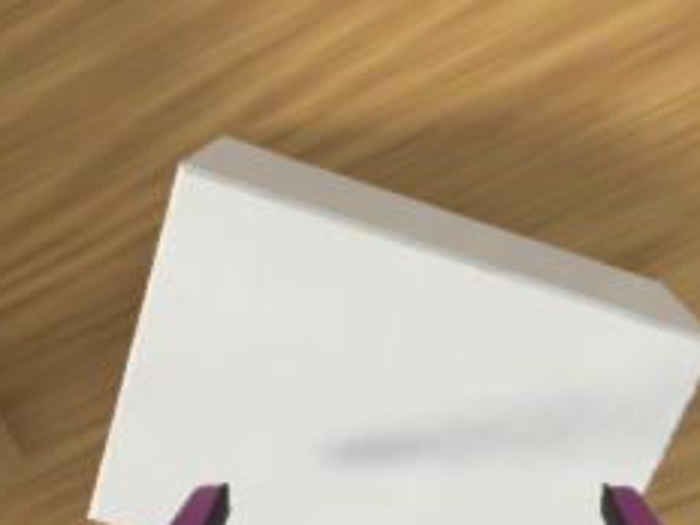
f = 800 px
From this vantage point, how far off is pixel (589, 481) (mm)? about 102mm
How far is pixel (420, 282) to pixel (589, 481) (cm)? about 3.5cm
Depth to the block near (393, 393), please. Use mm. about 100mm
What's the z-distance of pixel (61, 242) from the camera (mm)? about 124mm
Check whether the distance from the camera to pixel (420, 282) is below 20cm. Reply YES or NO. YES
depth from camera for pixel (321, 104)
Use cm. about 11.5cm
